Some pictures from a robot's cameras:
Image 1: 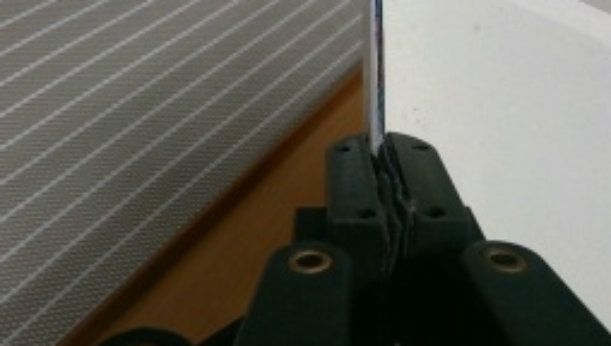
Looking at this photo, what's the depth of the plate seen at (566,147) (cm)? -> 16.7
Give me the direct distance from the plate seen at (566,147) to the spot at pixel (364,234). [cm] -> 11.9
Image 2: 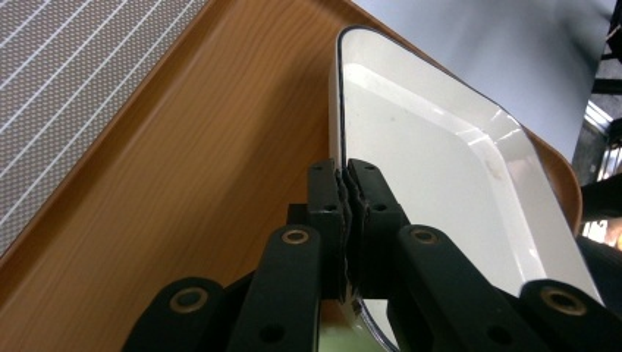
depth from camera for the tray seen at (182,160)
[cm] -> 15.9
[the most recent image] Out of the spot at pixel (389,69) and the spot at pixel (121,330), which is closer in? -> spot at pixel (121,330)
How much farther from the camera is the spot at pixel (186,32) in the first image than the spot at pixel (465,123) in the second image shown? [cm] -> 6.6
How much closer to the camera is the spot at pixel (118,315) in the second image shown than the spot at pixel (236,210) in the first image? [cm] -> 9.4
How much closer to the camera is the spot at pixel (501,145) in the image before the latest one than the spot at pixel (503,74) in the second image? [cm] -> 7.7
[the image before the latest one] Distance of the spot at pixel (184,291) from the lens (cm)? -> 21.4
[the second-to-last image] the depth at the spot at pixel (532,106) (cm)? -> 16.9
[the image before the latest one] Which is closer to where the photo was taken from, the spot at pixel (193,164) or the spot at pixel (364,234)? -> spot at pixel (364,234)
